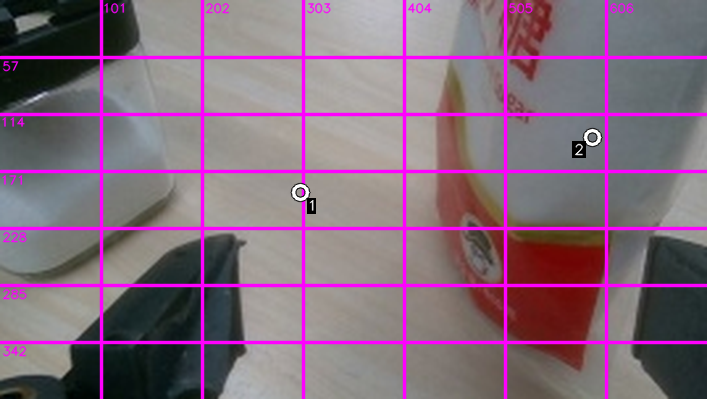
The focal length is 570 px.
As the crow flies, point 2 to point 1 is 0.147 meters.
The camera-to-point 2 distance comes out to 0.120 meters.
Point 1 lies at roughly 0.247 meters from the camera.
